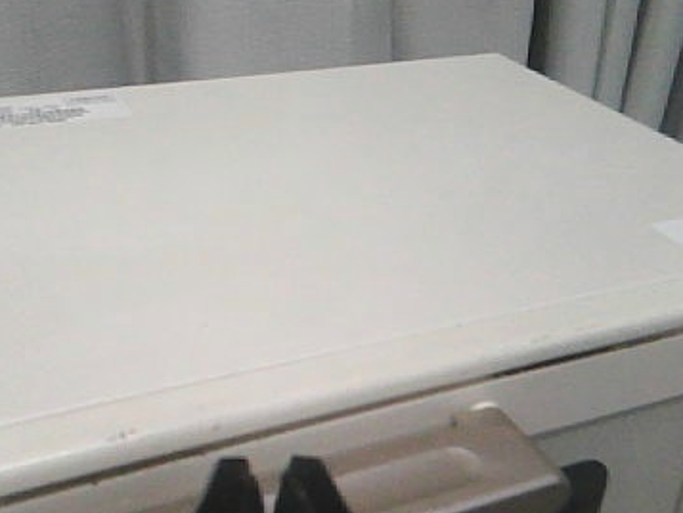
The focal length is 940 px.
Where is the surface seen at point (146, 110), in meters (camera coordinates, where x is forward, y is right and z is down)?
(0.343, -0.072, -0.054)

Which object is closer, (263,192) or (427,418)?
(427,418)

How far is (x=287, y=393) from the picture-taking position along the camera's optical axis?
7.93 inches

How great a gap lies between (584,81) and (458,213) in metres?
0.334

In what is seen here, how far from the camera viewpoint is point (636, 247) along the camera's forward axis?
271 mm

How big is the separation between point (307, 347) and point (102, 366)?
0.151 feet

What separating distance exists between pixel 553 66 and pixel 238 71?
0.200 m

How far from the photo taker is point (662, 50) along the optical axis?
0.601m

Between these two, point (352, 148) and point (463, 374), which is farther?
point (352, 148)

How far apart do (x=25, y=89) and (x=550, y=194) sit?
0.870ft

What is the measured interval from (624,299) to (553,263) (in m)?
0.021

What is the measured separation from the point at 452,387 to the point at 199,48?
1.014 ft

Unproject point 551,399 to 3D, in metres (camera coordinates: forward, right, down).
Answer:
(0.242, 0.052, 0.036)

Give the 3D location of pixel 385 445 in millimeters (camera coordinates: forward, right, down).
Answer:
(216, 10, 43)

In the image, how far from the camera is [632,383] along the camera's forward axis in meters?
0.254

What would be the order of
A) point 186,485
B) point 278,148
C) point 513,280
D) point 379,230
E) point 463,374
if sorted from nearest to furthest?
point 186,485 < point 463,374 < point 513,280 < point 379,230 < point 278,148

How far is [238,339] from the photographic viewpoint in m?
0.215

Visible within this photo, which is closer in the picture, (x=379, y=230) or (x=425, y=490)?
(x=425, y=490)

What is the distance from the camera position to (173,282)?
0.236 metres

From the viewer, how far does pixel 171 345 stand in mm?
210

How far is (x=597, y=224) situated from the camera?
28.1 centimetres

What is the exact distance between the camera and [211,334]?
0.709 ft

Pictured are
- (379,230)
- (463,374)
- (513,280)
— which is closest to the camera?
(463,374)
